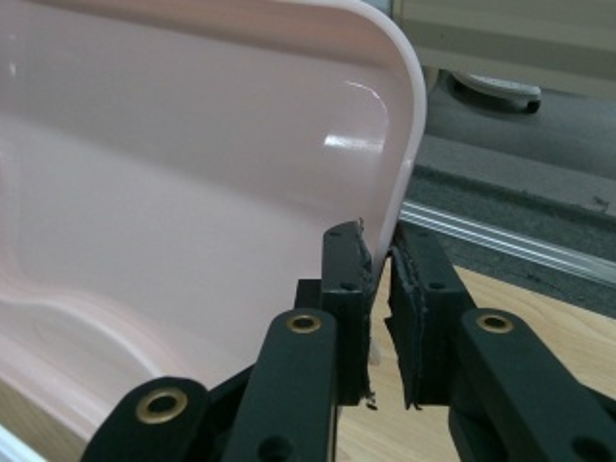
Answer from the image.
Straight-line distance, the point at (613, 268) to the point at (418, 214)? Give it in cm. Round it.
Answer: That's roughly 55 cm.
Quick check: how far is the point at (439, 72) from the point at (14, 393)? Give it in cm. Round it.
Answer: Roughly 203 cm.
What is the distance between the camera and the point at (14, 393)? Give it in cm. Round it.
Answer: The point at (14, 393) sits about 31 cm away.
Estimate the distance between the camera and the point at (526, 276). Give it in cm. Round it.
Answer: Approximately 108 cm.
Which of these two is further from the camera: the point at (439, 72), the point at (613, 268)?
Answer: The point at (439, 72) lies farther out.
